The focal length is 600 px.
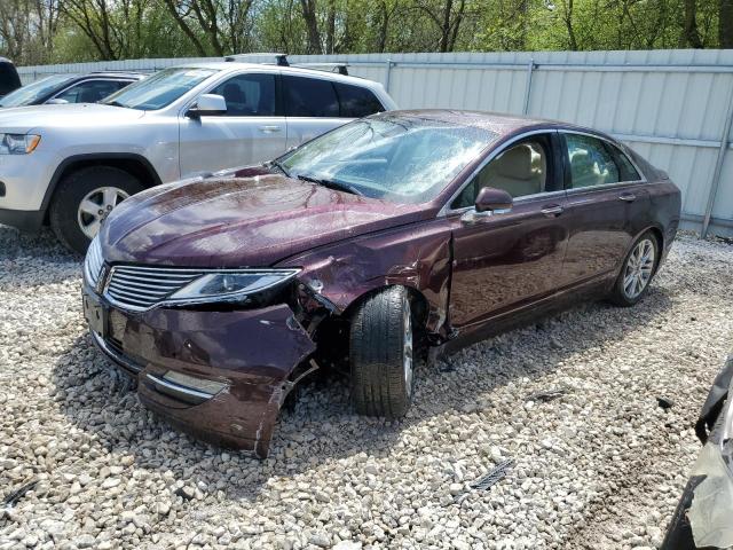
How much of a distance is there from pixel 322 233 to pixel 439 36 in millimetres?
22828

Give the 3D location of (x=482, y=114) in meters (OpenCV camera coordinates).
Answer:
(0.85, -1.18, 4.42)

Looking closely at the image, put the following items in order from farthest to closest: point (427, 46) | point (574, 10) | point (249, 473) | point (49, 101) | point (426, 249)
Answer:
point (427, 46) → point (574, 10) → point (49, 101) → point (426, 249) → point (249, 473)

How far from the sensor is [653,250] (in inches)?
211

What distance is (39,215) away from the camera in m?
5.03

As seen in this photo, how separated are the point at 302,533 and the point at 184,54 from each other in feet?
101

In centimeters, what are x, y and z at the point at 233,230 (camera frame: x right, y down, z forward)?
(-65, -22, 296)

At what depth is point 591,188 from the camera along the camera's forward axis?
452 centimetres

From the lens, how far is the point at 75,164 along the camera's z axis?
517cm

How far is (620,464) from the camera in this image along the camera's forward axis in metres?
3.12

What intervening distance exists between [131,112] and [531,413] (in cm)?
438

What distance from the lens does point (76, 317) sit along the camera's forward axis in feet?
13.6

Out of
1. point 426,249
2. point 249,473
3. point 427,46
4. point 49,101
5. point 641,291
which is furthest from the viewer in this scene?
point 427,46

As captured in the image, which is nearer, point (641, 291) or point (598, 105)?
point (641, 291)

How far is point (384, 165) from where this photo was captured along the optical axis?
3.82 metres

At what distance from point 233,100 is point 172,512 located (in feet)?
15.2

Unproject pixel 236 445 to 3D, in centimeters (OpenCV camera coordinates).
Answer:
(-59, 77, 274)

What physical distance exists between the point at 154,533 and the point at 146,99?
4645 millimetres

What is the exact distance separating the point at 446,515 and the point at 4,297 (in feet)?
12.0

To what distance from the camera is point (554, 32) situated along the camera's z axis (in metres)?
18.7

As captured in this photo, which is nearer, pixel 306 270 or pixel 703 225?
pixel 306 270

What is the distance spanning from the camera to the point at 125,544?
2295 mm

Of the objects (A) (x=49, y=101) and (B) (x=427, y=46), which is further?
(B) (x=427, y=46)
